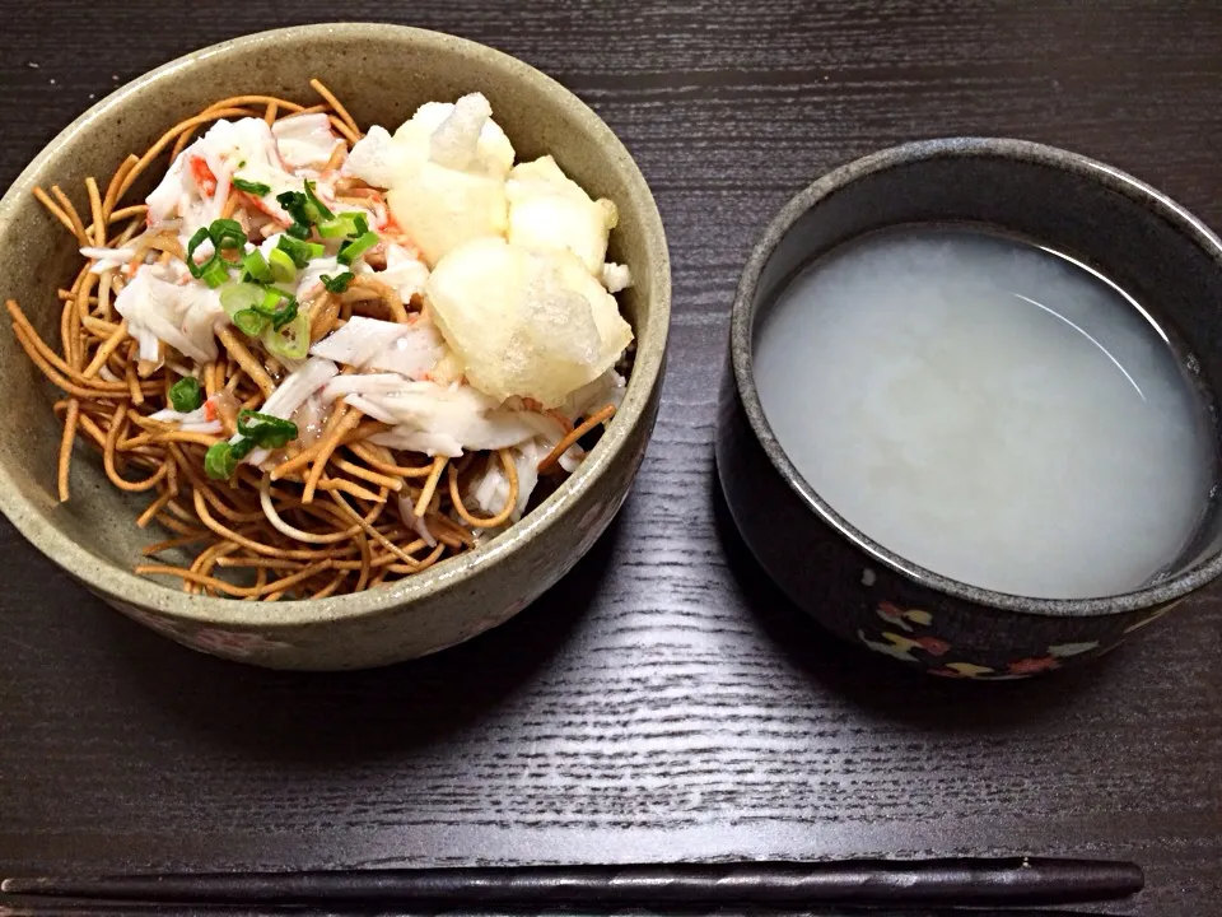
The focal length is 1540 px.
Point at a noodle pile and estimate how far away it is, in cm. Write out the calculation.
Pixel: (311, 483)
Endpoints: (36, 192), (407, 575)
Span in the image = sqrt((407 - 36)**2 + (575 - 192)**2) = 533 px
Real span ~ 10.9 cm
Distance from the camera = focal length * real span / span in the image = 1540 * 10.9 / 533 = 31.5 cm
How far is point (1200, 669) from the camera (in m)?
0.337
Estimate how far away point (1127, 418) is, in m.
0.331
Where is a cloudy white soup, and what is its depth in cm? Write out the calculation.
Pixel: (987, 410)
Endpoints: (769, 307), (1200, 517)
Span in the image = sqrt((1200 - 769)**2 + (517 - 307)**2) = 479 px
Real span ~ 10.2 cm
Distance from the camera = focal length * real span / span in the image = 1540 * 10.2 / 479 = 32.8 cm
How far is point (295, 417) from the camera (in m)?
0.306
